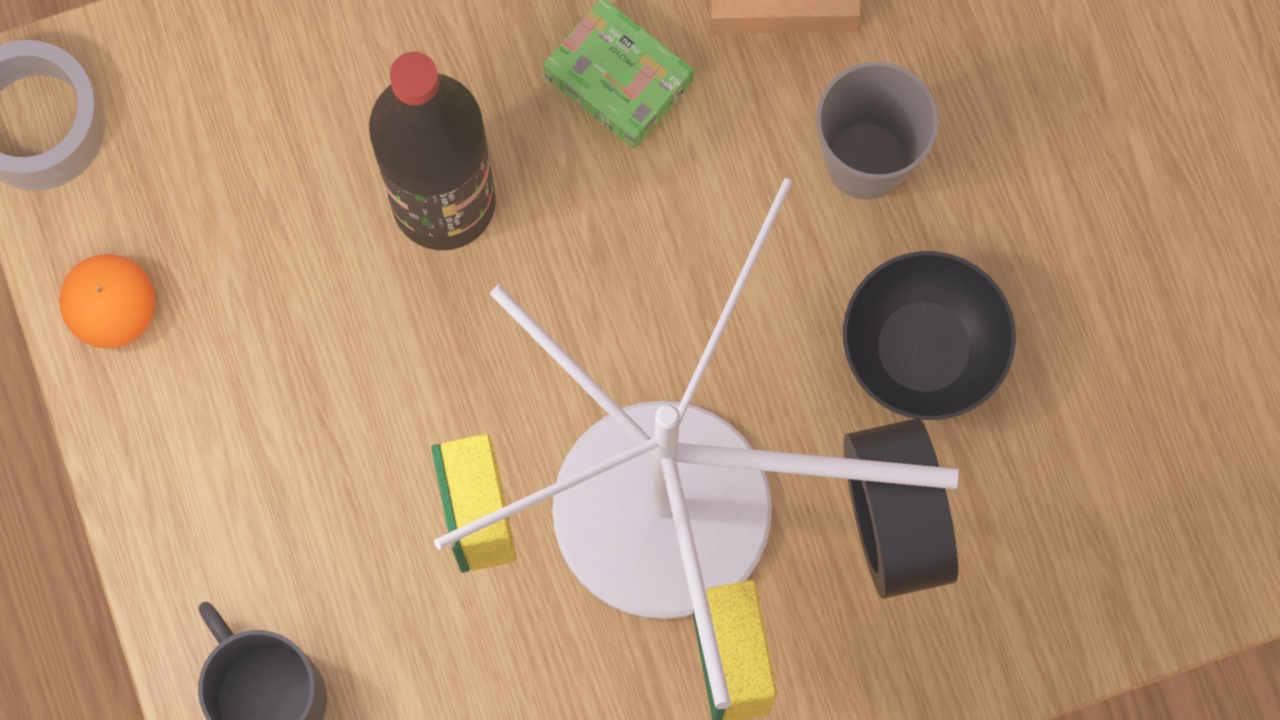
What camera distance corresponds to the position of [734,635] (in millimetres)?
1847

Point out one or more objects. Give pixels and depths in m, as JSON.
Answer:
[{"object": "bottle", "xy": [432, 155], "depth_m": 1.950}]

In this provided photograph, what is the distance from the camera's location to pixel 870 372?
2.120m

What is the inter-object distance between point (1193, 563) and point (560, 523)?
0.449 m

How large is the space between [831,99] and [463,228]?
0.275m

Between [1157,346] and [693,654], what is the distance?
401 millimetres

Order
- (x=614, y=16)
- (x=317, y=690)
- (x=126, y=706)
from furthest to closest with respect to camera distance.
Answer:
(x=126, y=706) → (x=614, y=16) → (x=317, y=690)

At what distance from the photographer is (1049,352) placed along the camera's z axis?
7.015 ft

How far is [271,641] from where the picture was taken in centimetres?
204.6

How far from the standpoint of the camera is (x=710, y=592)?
1852 millimetres

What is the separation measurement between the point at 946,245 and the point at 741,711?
0.433 meters

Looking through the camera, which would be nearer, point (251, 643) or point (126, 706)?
point (251, 643)

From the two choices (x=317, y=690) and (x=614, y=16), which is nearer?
(x=317, y=690)

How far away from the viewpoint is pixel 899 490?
6.127 ft

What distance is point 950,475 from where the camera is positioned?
6.081ft

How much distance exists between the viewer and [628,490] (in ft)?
6.897

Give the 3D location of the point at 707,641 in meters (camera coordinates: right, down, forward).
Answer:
(0.041, 0.170, 1.800)

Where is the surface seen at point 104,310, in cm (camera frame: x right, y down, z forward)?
(-37.4, -3.5, 208.1)
